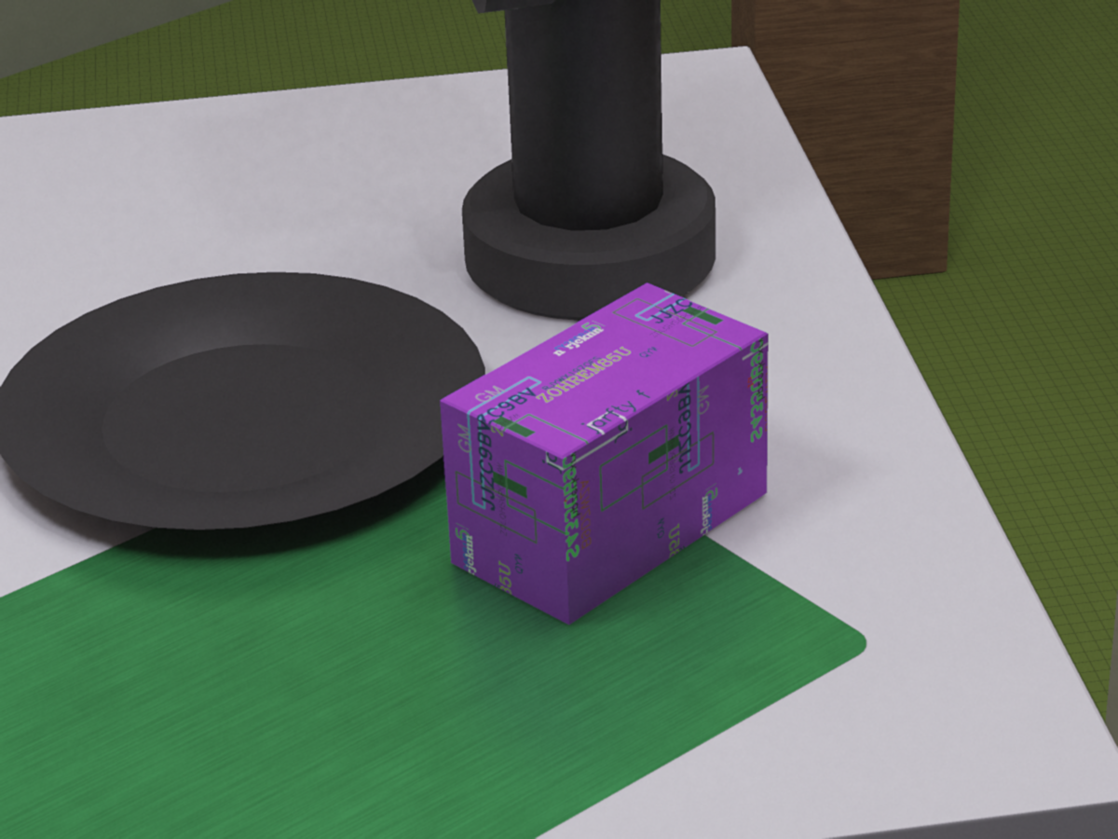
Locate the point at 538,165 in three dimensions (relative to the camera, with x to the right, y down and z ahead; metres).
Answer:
(-0.009, -0.115, 1.207)

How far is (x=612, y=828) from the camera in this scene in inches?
36.14

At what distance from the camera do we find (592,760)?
3.112ft

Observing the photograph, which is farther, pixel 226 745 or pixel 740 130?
pixel 740 130

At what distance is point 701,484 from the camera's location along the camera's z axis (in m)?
1.051

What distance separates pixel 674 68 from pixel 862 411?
0.365 m

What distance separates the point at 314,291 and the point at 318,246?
0.073 meters

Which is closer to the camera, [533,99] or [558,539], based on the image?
[558,539]

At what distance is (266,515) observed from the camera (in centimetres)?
106.1

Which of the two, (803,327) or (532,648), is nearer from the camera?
(532,648)

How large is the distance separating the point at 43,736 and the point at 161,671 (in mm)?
54

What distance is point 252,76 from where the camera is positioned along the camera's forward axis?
3598 millimetres

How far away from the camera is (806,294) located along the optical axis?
123.1 cm

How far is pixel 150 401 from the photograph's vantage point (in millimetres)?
1161

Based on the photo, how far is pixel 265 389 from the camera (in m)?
1.166

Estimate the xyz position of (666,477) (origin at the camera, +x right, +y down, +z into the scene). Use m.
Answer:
(0.042, 0.023, 1.031)

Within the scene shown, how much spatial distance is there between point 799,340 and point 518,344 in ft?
0.415
